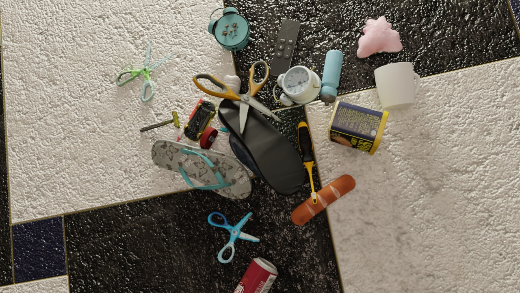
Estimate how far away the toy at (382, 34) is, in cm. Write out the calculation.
Edges: (358, 45), (402, 45)
Actual size across the line of sight ≈ 10.2 cm
Size in pixels = 402 - 358 = 44 px
Focal length ≈ 370 px
Depth = focal length × actual size / size in pixels = 370 × 10.2 / 44 = 85.8 cm
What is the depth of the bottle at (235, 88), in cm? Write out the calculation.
Edges: (232, 75), (228, 132)
Actual size across the line of sight ≈ 13.8 cm
Size in pixels = √((232 - 228)² + (132 - 75)²) = 57 px
Depth = focal length × actual size / size in pixels = 370 × 13.8 / 57 = 89.6 cm
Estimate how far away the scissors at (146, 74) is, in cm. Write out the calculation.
Edges: (172, 53), (141, 100)
Actual size across the line of sight ≈ 14.6 cm
Size in pixels = √((172 - 141)² + (100 - 53)²) = 56 px
Depth = focal length × actual size / size in pixels = 370 × 14.6 / 56 = 96.5 cm
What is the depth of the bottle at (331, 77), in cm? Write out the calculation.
Edges: (335, 49), (326, 105)
Actual size across the line of sight ≈ 13.2 cm
Size in pixels = √((335 - 326)² + (105 - 49)²) = 57 px
Depth = focal length × actual size / size in pixels = 370 × 13.2 / 57 = 85.7 cm
